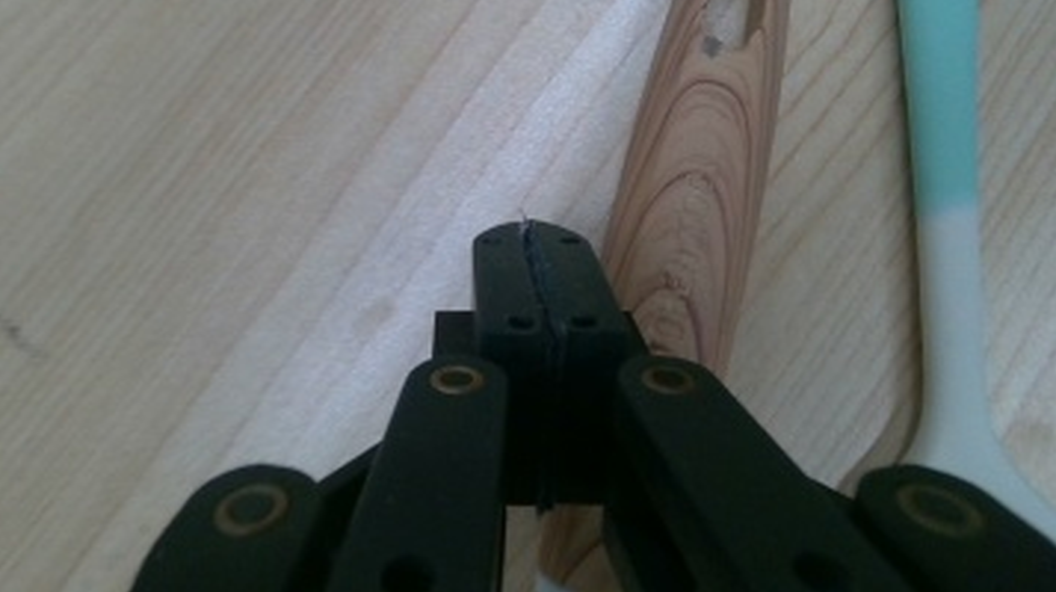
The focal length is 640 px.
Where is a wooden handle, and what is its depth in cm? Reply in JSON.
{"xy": [681, 226], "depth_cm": 10.7}
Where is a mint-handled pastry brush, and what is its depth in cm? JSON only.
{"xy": [953, 395], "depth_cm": 10.6}
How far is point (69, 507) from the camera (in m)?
0.131
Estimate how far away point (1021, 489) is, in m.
0.103
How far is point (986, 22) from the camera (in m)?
0.113
